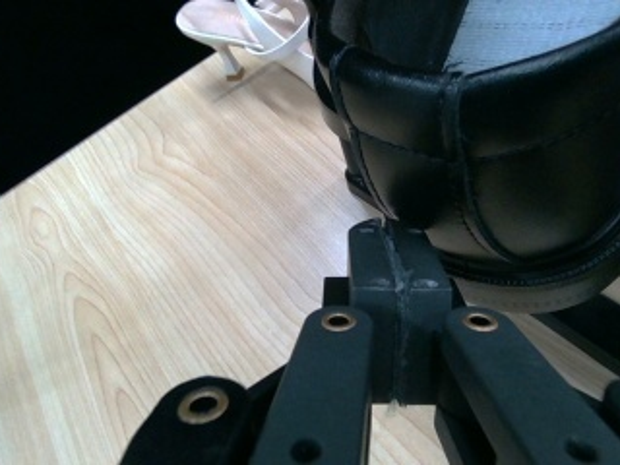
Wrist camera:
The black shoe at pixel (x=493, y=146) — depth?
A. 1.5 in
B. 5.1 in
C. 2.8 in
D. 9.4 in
C.

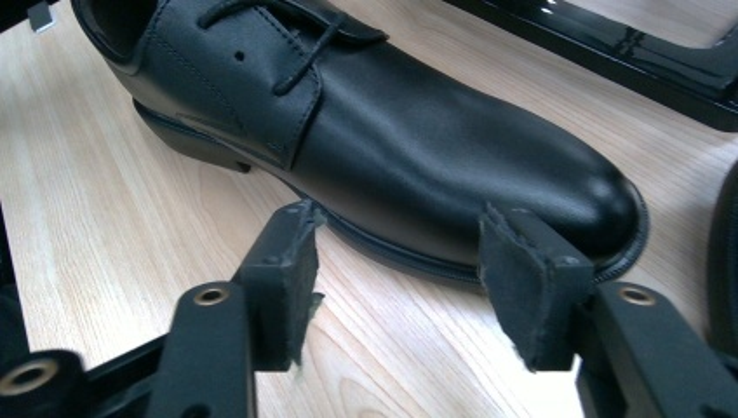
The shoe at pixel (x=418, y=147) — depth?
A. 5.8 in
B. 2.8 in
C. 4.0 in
A.

